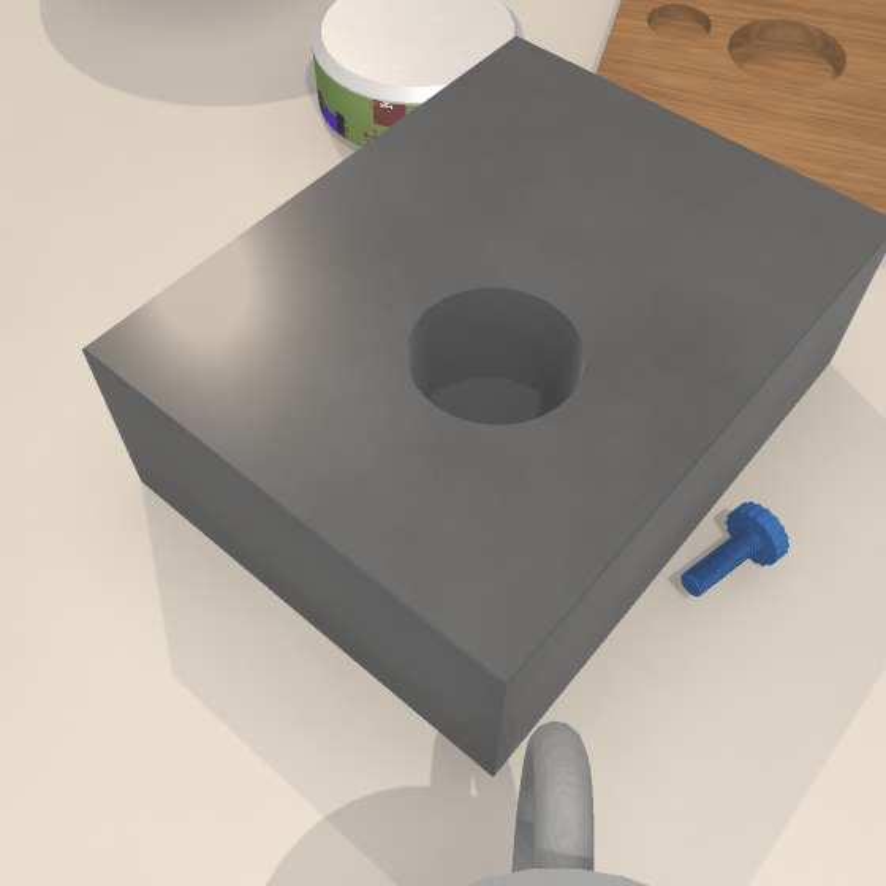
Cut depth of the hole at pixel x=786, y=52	1.1 centimetres
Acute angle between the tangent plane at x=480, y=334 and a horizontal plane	90 degrees
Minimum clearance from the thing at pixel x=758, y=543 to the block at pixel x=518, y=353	0.6 centimetres
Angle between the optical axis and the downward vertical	35 degrees
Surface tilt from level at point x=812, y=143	0 degrees
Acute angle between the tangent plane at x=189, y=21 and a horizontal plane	0 degrees
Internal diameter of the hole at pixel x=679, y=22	2.8 centimetres
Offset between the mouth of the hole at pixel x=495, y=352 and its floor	4.0 centimetres
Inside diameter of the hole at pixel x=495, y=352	4.7 centimetres
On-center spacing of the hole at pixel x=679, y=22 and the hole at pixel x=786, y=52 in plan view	4.8 centimetres
